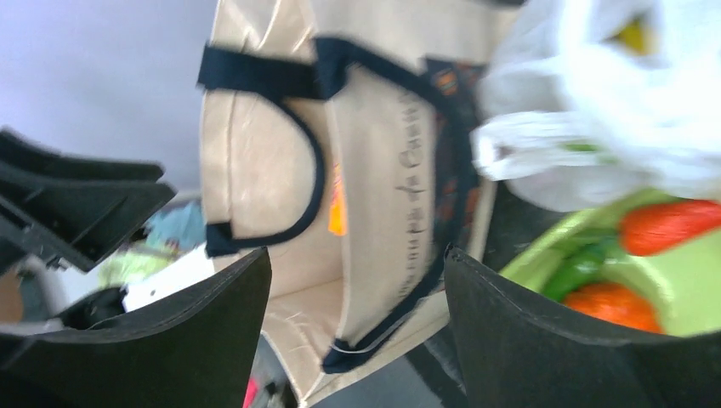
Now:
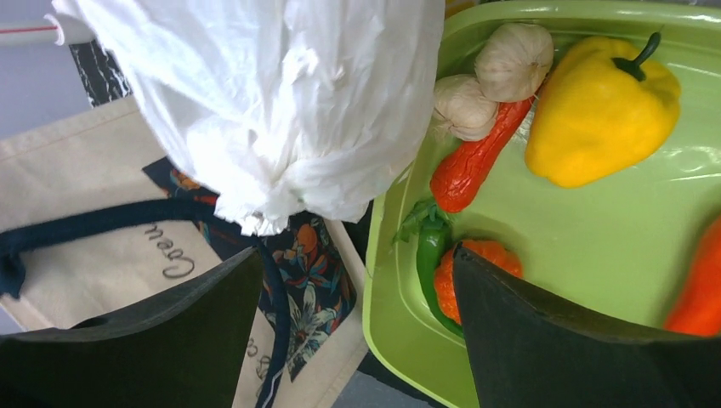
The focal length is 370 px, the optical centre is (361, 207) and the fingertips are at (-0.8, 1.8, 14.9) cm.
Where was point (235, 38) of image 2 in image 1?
out of view
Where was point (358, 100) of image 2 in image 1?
out of view
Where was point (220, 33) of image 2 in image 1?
out of view
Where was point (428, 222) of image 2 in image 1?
[592, 249]
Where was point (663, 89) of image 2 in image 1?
out of view
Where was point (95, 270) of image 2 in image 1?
[370, 117]
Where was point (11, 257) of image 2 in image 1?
[347, 61]
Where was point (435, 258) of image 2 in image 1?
[576, 284]
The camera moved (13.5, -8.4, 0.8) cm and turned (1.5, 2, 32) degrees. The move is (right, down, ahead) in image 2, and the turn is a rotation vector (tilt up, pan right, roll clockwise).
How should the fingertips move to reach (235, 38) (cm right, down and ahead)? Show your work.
In image 1: out of view, so can't triangulate
Depth by eye ≈ 14.3 cm
Right of the camera = (x − centre x) × depth / focal length = (235 − 361) × 14.3 / 370 = -4.9 cm
Down from the camera = (y − centre y) × depth / focal length = (38 − 207) × 14.3 / 370 = -6.5 cm
From the fingertips = (right, down, depth) − fingertips = (-4.9, -6.5, 14.3) − (-0.8, 1.8, 14.9) = (-4.1, -8.3, -0.6) cm
Between the fingers? no
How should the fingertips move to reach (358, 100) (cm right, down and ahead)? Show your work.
In image 1: out of view, so can't triangulate
Depth by eye ≈ 14.6 cm
Right of the camera = (x − centre x) × depth / focal length = (358 − 361) × 14.6 / 370 = -0.1 cm
Down from the camera = (y − centre y) × depth / focal length = (100 − 207) × 14.6 / 370 = -4.2 cm
From the fingertips = (right, down, depth) − fingertips = (-0.1, -4.2, 14.6) − (-0.8, 1.8, 14.9) = (0.7, -6.0, -0.3) cm
Between the fingers? no
